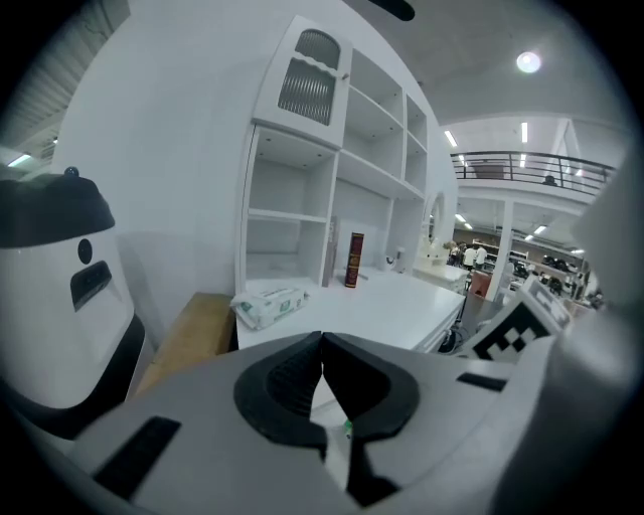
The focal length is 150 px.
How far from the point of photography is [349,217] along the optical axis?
886 millimetres

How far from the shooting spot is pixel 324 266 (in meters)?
0.566

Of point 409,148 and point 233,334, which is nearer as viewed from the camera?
point 233,334

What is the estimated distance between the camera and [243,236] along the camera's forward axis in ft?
1.346

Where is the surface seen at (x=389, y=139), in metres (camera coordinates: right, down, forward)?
(0.387, -0.671, 0.689)

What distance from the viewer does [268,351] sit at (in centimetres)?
7.6

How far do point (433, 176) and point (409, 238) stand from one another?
1033 millimetres

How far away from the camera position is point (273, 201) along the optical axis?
0.635 metres

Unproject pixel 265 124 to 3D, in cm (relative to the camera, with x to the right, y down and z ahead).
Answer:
(-16.0, -38.0, 33.5)

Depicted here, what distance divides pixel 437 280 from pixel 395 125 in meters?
1.178

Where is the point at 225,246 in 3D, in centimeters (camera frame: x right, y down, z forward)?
(-41.0, -4.6, 59.0)

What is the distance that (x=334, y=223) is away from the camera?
547 mm

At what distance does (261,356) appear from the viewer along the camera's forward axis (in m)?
0.070

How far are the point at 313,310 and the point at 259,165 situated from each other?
0.611 metres

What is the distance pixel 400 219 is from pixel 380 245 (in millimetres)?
241

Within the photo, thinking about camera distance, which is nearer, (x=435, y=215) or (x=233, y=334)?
(x=233, y=334)

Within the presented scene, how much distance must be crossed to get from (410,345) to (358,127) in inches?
40.23

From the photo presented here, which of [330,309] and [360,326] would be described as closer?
[360,326]

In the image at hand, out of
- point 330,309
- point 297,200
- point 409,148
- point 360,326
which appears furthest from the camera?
point 409,148

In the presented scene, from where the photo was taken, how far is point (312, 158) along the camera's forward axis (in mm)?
527

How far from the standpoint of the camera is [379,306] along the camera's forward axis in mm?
480

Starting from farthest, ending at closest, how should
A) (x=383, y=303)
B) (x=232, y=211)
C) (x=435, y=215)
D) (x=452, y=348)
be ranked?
1. (x=435, y=215)
2. (x=452, y=348)
3. (x=232, y=211)
4. (x=383, y=303)

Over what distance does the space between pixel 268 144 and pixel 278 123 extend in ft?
0.334
